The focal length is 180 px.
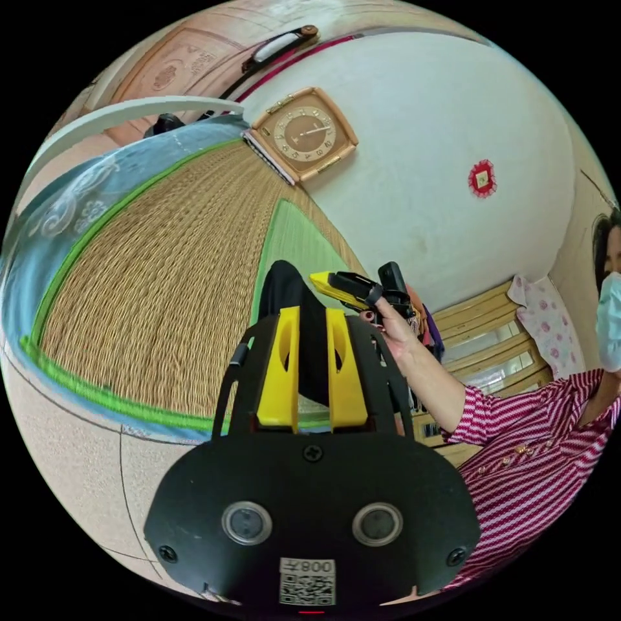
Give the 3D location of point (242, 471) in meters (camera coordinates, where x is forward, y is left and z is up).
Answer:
(0.040, 0.021, -0.047)

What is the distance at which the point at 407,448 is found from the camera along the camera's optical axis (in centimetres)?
4.6

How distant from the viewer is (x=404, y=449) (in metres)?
0.045

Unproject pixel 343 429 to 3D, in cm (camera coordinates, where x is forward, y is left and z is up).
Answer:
(6.2, -1.2, -4.3)

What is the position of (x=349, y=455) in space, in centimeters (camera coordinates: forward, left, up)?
(4.6, -1.1, -4.3)

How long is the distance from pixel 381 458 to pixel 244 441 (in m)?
0.044

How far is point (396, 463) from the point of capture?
0.042m

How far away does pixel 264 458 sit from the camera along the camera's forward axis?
44 mm

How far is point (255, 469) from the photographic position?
41 millimetres

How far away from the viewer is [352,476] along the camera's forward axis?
4.0cm

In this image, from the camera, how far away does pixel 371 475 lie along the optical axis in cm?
4.0

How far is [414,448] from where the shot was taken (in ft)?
0.148

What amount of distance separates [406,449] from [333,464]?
2.5 cm

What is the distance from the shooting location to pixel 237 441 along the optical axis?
48mm
